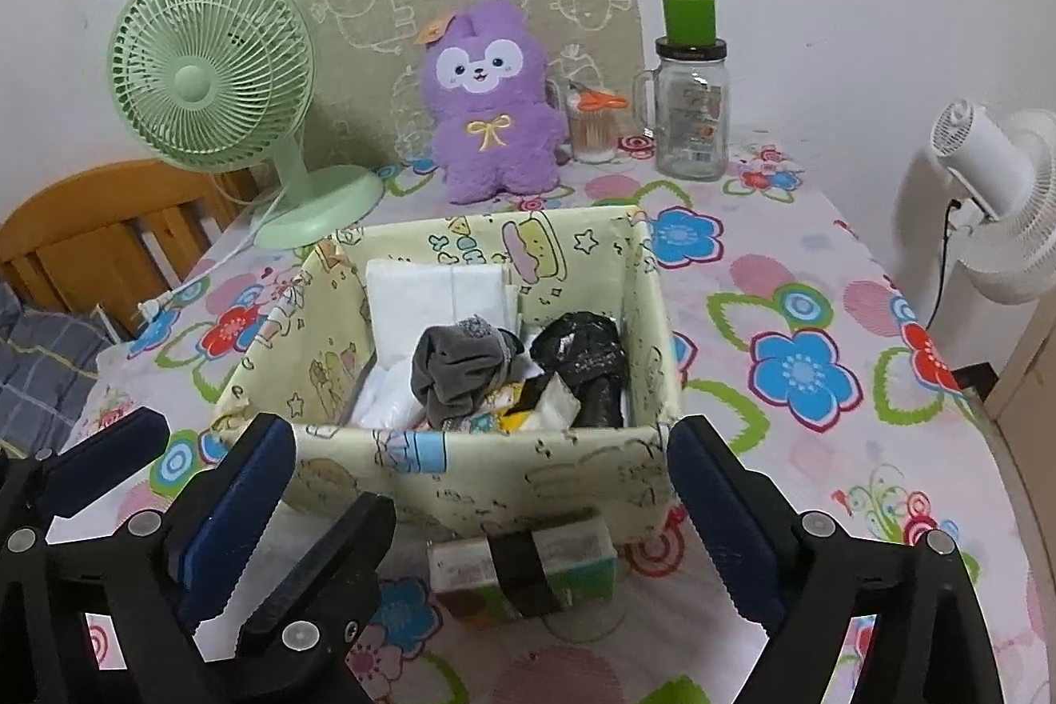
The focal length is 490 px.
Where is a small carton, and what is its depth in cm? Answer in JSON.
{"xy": [524, 569], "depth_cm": 16.7}
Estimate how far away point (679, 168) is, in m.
0.465
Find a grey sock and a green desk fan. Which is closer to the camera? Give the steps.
Grey sock: pixel (464, 369), depth: about 23.0 cm
Green desk fan: pixel (221, 89), depth: about 36.9 cm
Comparison: 23.0 < 36.9
Answer: grey sock
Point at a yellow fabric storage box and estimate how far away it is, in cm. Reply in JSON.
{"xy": [476, 469], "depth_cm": 16.8}
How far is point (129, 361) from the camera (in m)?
0.408
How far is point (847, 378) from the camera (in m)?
0.249
